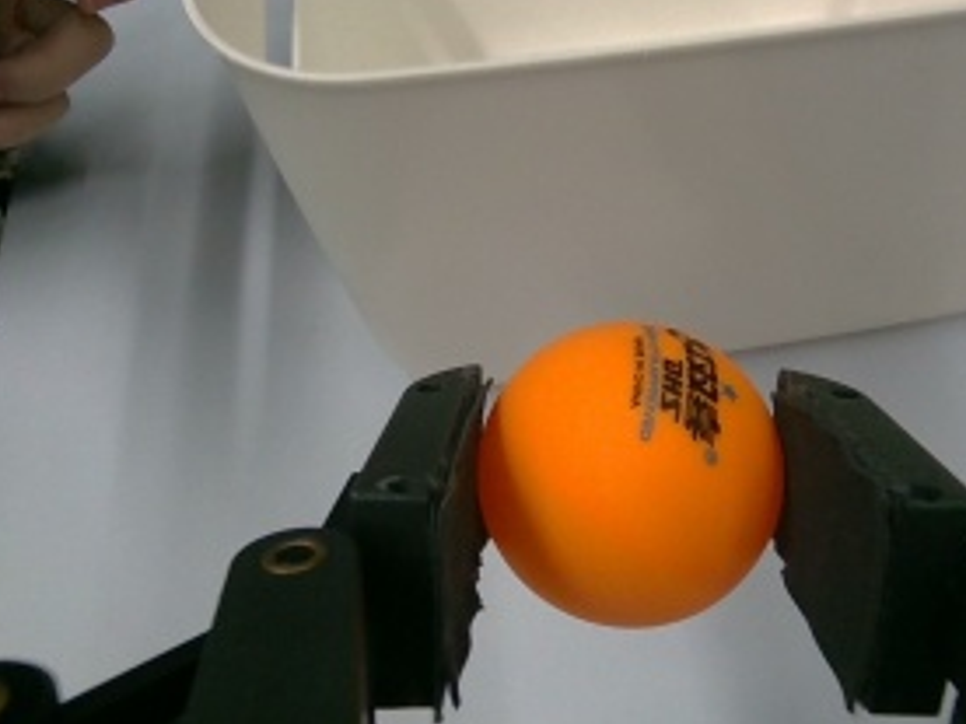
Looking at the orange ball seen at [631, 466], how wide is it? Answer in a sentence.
I'd estimate 3.2 centimeters.

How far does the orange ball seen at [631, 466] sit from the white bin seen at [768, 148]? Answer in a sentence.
It comes to 12.0 centimeters.

